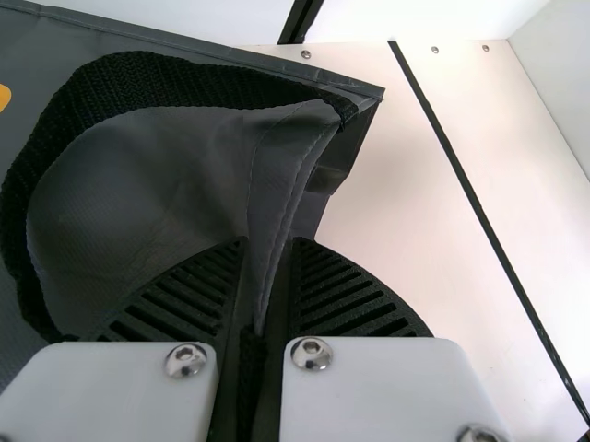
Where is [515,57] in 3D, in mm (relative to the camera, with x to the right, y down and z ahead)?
(417, -299, 672)

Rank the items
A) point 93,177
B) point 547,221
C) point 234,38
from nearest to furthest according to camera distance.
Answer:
point 93,177 < point 234,38 < point 547,221

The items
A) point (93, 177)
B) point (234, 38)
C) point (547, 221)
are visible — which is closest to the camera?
point (93, 177)

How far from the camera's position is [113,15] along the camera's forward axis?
0.339m

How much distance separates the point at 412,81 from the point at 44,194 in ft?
1.610

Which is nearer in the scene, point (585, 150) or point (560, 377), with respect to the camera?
point (560, 377)

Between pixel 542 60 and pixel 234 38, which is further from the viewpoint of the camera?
pixel 542 60

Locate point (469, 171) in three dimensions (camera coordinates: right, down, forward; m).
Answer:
(0.251, -0.063, 0.514)

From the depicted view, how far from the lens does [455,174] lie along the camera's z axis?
49.9 centimetres

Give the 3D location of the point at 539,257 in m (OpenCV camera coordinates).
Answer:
(0.353, 0.061, 0.513)

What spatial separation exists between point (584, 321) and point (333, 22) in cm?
53.9

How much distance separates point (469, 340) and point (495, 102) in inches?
15.89

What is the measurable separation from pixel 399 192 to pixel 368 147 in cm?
6.9

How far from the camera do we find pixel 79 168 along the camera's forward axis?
24.5cm

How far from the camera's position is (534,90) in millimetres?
657

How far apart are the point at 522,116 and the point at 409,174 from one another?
1.009ft

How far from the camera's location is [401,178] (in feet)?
1.506

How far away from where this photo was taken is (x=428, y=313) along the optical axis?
1.332 ft

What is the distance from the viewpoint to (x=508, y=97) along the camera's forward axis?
0.617 m

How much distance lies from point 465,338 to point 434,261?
93mm

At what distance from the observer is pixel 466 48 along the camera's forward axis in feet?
2.027

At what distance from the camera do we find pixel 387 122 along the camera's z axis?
48.3cm

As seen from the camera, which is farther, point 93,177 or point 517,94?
point 517,94
